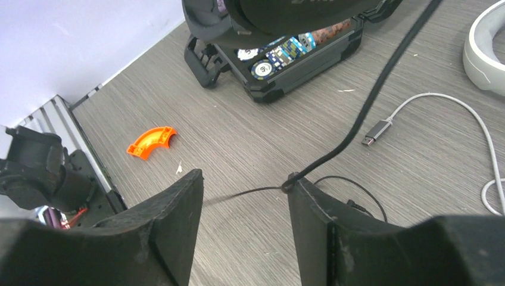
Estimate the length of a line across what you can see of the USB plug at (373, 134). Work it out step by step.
Actual span ≈ 4.7 cm
Edge pixels: (364, 144), (388, 120)
Apparent span = √((388 - 364)² + (144 - 120)²) = 34 px
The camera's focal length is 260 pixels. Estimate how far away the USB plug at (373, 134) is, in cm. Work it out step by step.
Distance from the camera = focal length · actual span / apparent span = 260 · 4.7 / 34 = 35.9 cm
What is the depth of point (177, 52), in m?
0.566
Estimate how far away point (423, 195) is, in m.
0.306
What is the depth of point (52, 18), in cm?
52.0
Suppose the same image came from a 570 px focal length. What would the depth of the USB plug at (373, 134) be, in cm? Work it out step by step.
Distance from the camera = focal length · actual span / apparent span = 570 · 4.7 / 34 = 78.8 cm
